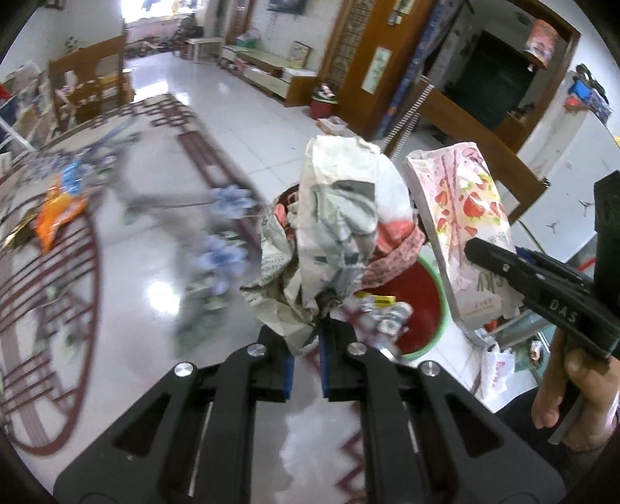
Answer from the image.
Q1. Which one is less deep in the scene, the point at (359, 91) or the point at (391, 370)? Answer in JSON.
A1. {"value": "point at (391, 370)"}

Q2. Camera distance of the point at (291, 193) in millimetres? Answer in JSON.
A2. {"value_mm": 111}

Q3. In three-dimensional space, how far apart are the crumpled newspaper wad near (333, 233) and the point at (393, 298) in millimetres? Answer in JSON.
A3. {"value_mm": 507}

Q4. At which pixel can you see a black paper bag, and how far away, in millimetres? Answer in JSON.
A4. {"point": null, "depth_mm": null}

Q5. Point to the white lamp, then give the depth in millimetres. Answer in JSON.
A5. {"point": null, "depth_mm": null}

